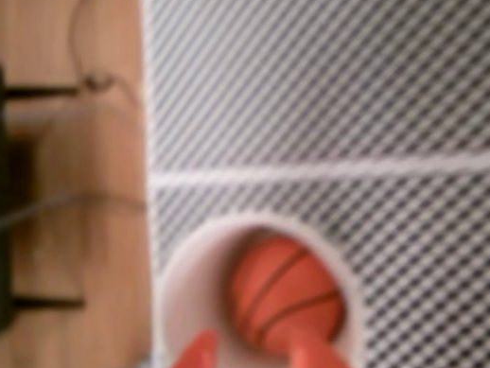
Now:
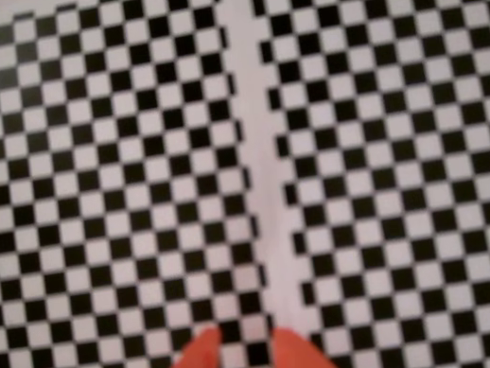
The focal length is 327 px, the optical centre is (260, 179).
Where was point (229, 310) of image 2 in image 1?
out of view
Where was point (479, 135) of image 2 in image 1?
out of view
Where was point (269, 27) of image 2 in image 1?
out of view
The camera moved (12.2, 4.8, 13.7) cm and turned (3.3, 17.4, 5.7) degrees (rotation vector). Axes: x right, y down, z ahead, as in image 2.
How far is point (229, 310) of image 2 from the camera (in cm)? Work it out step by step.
Match in image 1: out of view, so can't triangulate
Estimated depth ≈ 9.1 cm
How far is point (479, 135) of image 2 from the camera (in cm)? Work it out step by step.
Match in image 1: out of view, so can't triangulate
Estimated depth ≈ 9.1 cm
